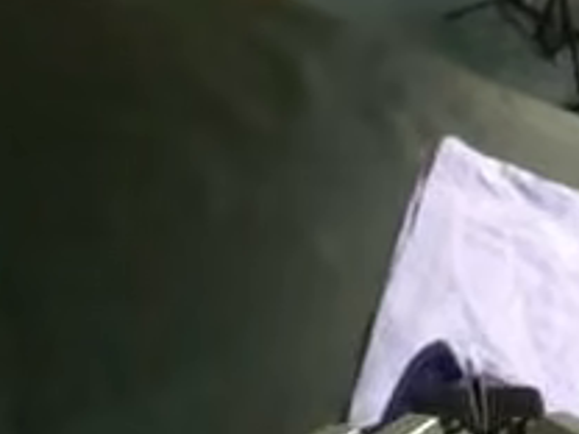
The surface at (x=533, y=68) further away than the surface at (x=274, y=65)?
yes
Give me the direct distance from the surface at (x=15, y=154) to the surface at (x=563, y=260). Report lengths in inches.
9.1 in
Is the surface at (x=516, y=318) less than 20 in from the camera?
yes
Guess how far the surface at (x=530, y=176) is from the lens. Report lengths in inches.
17.7 in
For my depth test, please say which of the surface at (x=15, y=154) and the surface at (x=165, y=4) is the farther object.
the surface at (x=165, y=4)
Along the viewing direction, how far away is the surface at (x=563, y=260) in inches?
15.7 in
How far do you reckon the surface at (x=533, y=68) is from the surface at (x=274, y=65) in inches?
112.0 in
